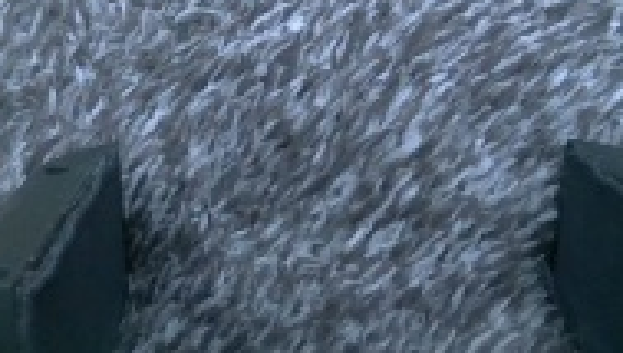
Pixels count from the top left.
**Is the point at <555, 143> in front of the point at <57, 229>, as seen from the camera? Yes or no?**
No

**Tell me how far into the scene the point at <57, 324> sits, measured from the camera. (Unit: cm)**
Roughly 6.9 centimeters.

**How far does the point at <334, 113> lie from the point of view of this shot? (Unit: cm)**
The point at <334, 113> sits about 10.2 centimeters away.

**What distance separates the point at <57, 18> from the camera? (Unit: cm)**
It's 11.2 centimeters away.

